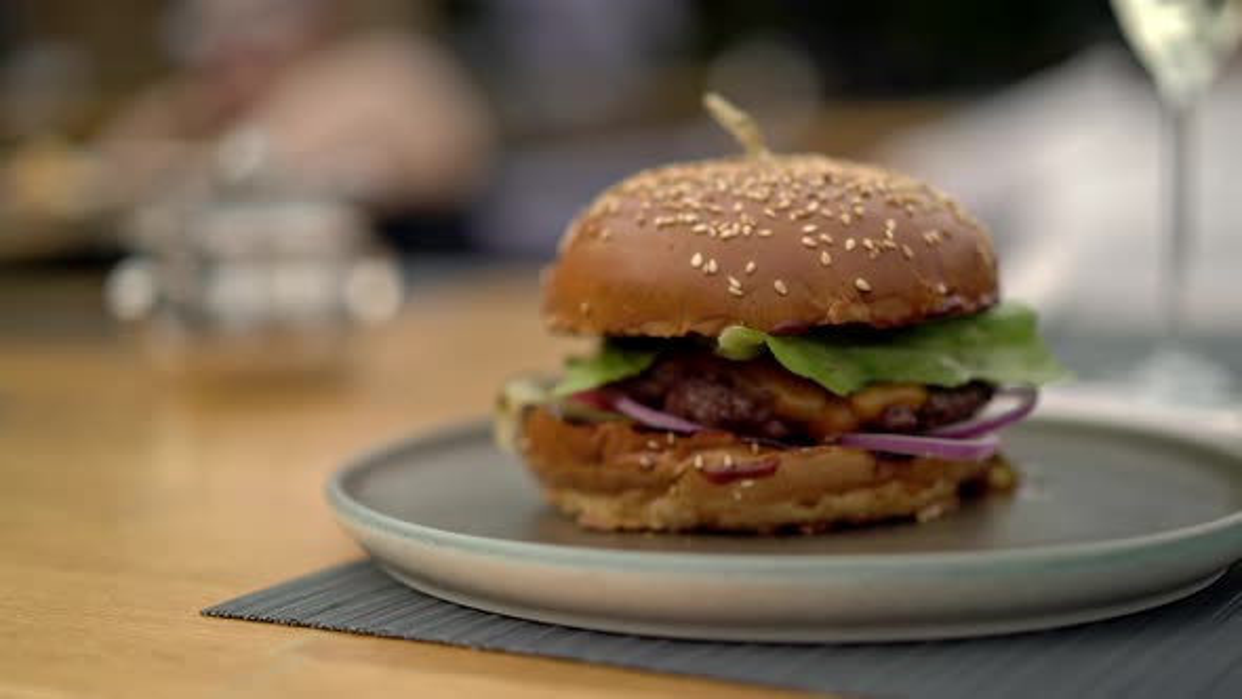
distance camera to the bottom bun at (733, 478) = 20.5 in.
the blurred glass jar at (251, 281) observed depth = 35.2 in.
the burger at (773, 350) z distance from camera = 20.5 in.
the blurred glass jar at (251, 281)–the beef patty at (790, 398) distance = 15.9 in.
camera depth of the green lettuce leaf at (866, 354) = 21.2 in.
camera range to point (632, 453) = 21.4 in.
